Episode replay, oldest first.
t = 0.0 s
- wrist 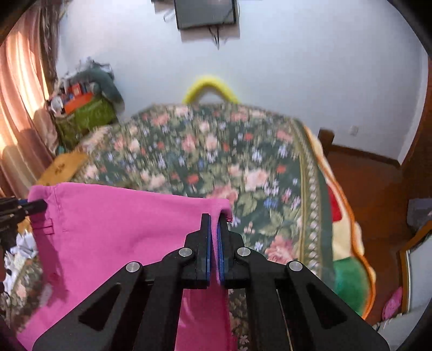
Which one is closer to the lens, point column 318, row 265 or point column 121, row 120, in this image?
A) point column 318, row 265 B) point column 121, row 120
A
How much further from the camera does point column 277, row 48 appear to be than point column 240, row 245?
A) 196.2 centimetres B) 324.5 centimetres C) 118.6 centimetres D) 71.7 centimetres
D
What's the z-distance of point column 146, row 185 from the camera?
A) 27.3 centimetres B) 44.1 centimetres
B
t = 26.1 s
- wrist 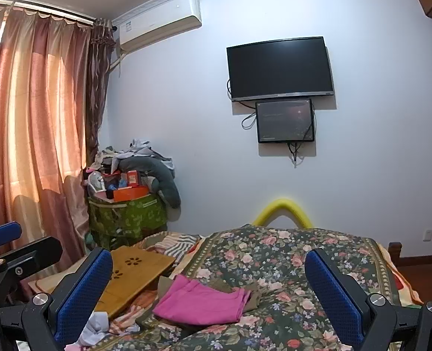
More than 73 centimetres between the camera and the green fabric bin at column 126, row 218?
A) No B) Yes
B
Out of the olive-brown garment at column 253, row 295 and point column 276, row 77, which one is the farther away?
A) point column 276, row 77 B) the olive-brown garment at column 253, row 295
A
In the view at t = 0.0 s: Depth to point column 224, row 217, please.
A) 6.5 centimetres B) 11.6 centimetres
B
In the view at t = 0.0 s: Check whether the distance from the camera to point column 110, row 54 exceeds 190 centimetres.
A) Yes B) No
B
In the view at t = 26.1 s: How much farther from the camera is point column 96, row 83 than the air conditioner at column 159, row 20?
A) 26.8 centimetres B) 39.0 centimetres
A
